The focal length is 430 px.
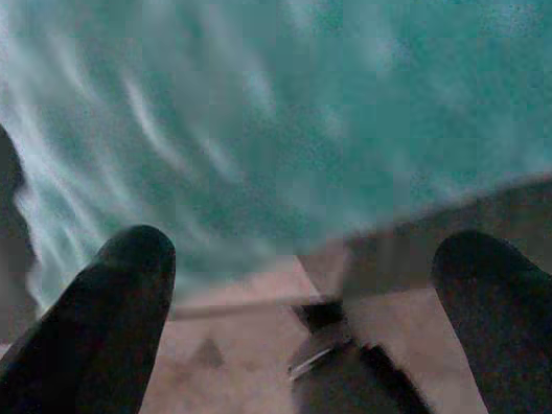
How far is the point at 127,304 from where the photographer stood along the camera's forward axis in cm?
7.1

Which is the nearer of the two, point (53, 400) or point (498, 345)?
point (53, 400)

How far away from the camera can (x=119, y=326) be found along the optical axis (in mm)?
68

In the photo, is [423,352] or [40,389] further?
[423,352]

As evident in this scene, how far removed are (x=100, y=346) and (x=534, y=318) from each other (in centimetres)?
6.8

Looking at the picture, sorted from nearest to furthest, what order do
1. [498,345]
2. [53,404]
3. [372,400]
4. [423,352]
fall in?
[53,404] < [498,345] < [372,400] < [423,352]

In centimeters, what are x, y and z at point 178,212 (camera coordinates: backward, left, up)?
(-11.7, 2.7, -0.2)

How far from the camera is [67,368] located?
0.057 meters

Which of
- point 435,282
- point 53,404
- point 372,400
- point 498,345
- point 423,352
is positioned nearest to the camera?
point 53,404

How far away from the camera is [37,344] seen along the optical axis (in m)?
0.061

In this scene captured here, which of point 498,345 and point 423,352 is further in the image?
point 423,352

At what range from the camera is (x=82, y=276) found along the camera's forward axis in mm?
78

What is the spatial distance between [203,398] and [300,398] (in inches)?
21.15

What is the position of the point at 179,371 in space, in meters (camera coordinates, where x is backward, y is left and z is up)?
(-0.755, 0.174, -0.297)

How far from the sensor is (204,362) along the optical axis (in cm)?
74.7

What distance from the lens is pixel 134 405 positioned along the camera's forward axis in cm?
7.5

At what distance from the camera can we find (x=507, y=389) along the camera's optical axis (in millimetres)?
73

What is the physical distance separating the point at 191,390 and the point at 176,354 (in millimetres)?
78

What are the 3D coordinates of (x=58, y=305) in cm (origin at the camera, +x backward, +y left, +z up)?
(-7.0, 3.6, -1.6)

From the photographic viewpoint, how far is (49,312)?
0.227 feet

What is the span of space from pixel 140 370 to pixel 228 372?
0.724 m
